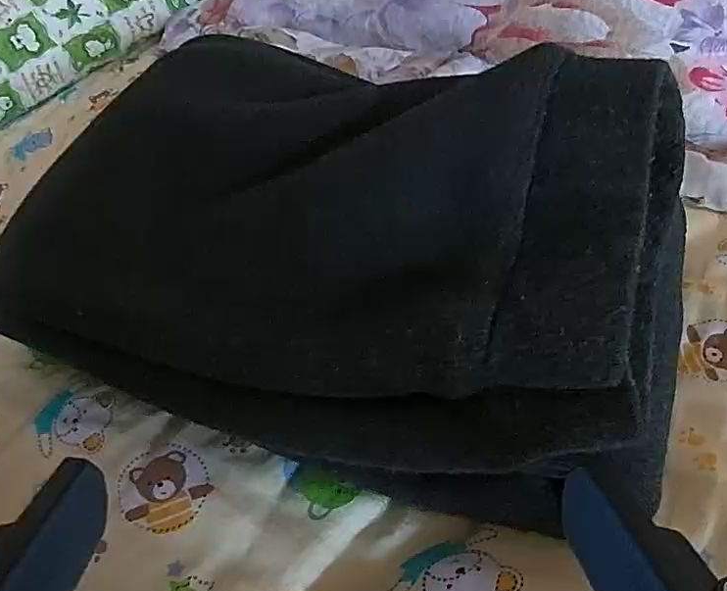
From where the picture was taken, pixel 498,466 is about 12.6 centimetres away.
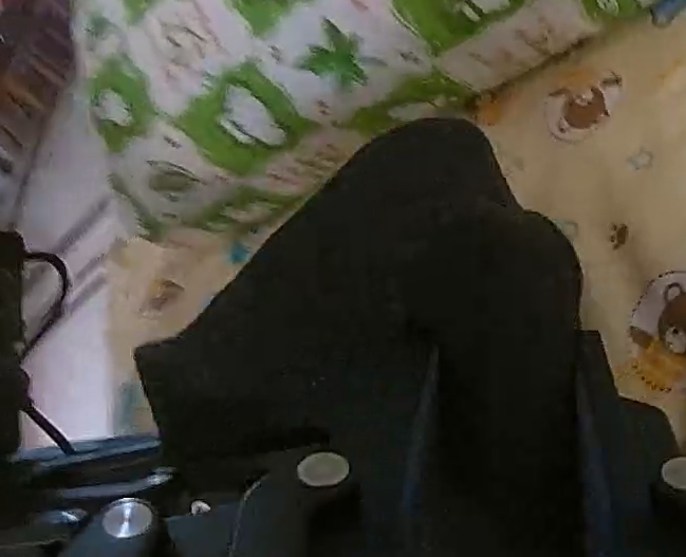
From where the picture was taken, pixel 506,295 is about 11.2 centimetres away.
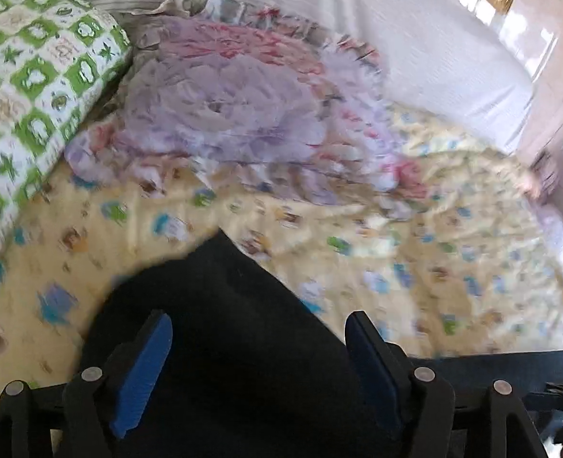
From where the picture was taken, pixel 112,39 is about 26.7 centimetres away.
